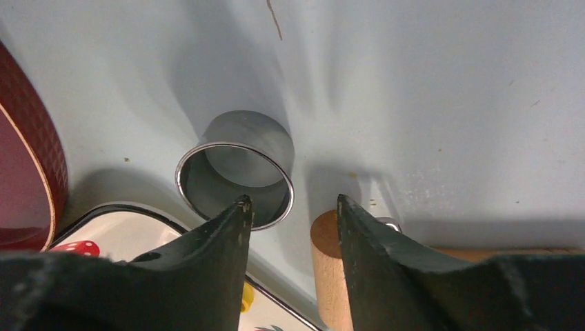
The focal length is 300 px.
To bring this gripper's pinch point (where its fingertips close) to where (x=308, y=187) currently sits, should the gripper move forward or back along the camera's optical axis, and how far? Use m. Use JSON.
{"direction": "forward", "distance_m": 0.040}

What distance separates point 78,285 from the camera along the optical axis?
0.119ft

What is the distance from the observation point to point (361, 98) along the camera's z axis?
150mm

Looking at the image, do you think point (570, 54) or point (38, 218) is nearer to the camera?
point (570, 54)

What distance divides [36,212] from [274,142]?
0.20 meters

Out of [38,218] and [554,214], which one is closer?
[554,214]

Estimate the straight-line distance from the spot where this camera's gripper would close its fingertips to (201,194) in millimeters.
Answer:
56

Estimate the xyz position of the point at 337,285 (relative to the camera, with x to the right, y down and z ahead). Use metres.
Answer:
(0.027, 0.074, 0.185)

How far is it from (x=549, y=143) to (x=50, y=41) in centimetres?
26.1

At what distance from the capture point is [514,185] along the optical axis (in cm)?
17.5

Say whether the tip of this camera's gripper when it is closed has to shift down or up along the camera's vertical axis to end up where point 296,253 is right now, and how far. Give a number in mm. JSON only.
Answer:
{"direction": "down", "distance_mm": 51}

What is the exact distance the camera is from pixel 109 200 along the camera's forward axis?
213 millimetres

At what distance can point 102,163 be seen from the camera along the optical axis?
19.2 cm

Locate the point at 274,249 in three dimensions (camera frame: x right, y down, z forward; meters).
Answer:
(-0.016, 0.065, 0.232)

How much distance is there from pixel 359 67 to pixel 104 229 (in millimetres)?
220

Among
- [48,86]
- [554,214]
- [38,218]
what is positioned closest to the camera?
[48,86]

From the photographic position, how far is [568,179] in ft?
0.55

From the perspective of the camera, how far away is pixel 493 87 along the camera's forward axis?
14.1 cm

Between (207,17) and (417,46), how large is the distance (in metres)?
0.10

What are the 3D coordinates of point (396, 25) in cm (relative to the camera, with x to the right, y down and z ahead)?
(4.4, -6.1, 12.8)

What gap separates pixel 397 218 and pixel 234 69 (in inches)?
5.51

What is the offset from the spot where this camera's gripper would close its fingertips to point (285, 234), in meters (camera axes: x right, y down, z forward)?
(-0.007, 0.033, 0.070)

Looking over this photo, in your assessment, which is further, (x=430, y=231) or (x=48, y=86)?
(x=430, y=231)

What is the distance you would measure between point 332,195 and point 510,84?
0.11m

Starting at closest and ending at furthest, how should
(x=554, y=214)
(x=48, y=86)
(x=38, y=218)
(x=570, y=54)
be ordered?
1. (x=570, y=54)
2. (x=48, y=86)
3. (x=554, y=214)
4. (x=38, y=218)

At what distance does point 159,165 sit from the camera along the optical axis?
7.43 inches

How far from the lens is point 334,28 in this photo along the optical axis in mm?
131
